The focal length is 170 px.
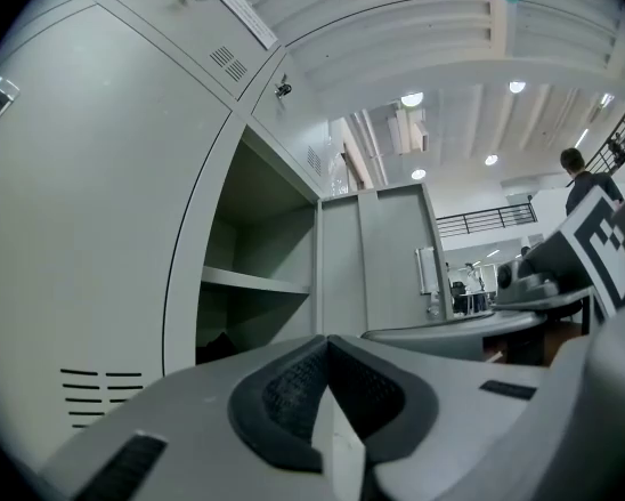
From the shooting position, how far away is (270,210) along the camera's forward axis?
50.3cm

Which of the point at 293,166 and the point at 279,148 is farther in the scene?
the point at 293,166

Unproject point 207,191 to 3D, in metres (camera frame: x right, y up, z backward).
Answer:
(-0.116, 0.064, -0.169)

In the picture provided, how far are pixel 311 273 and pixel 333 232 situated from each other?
118mm

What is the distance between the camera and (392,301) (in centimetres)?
29.5

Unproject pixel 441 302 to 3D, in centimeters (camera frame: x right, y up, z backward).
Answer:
(22.7, -9.5, -24.8)

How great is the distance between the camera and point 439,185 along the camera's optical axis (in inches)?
195.07

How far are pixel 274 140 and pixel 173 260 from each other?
0.26 meters

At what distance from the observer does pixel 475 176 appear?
4308mm

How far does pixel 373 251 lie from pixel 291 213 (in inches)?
11.40

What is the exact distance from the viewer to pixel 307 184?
36.7 cm

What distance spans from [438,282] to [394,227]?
140 mm

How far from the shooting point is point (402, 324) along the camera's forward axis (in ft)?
0.91

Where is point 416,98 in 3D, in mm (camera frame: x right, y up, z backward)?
(2159, 3297, -2554)

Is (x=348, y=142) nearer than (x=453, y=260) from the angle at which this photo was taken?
Yes

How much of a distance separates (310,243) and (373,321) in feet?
0.82

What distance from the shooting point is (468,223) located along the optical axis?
447.1 cm

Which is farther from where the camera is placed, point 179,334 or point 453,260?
point 453,260

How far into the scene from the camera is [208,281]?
210 mm

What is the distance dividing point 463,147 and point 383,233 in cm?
623.3

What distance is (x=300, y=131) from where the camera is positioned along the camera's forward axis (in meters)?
0.37

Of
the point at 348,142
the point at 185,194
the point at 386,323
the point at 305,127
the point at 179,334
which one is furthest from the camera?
the point at 348,142

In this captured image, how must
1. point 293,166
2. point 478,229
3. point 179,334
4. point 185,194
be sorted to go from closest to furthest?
point 179,334 < point 185,194 < point 293,166 < point 478,229
